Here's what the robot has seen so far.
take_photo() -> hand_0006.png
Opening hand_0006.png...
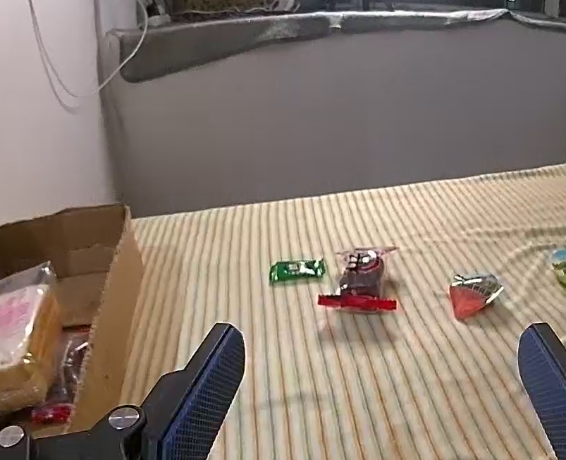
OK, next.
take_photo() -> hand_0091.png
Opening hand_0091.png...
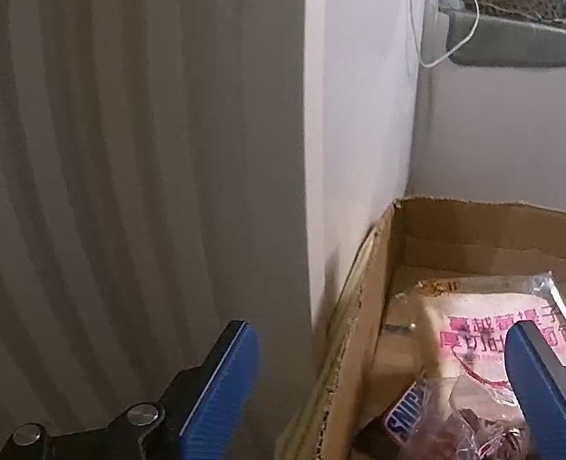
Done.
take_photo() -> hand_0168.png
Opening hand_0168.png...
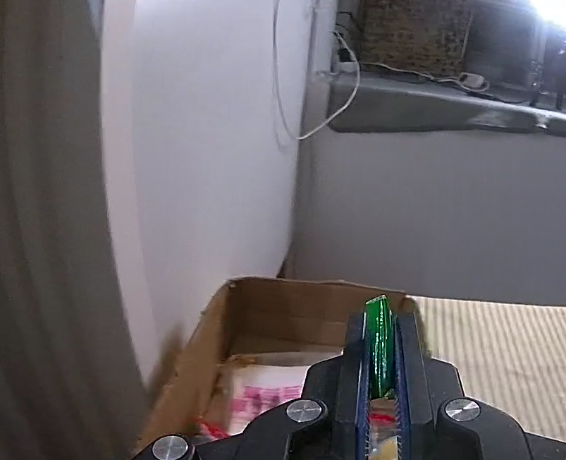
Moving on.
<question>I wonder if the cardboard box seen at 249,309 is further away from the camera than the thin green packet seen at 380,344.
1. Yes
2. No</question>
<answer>1</answer>
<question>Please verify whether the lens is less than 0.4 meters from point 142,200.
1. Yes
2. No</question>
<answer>1</answer>
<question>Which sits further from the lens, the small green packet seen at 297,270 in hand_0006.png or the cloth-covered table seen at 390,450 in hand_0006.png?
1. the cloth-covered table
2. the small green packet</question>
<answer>2</answer>
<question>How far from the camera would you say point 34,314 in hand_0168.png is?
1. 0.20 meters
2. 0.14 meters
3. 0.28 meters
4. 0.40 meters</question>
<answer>3</answer>
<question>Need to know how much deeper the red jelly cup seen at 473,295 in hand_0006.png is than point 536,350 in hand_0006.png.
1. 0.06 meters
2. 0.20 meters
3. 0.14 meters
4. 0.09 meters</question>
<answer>2</answer>
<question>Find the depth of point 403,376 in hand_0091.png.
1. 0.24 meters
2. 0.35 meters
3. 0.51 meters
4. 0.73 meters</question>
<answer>1</answer>
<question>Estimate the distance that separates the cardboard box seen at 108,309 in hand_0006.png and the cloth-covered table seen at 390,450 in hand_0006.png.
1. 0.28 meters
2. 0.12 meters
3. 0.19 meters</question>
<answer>3</answer>
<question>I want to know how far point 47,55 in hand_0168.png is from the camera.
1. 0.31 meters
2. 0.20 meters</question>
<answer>2</answer>
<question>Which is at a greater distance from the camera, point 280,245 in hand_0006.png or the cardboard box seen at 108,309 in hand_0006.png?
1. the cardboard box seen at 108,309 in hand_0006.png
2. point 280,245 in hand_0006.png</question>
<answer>2</answer>
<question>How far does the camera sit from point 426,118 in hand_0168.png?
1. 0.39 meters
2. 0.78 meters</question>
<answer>2</answer>
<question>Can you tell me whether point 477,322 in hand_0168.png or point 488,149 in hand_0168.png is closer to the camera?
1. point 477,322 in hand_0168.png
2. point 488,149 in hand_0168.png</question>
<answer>1</answer>
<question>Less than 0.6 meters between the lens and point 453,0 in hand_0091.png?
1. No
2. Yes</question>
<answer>1</answer>
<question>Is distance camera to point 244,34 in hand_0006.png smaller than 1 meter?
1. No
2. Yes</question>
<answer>2</answer>
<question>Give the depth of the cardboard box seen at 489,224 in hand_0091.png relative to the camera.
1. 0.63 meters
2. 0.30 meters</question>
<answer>2</answer>
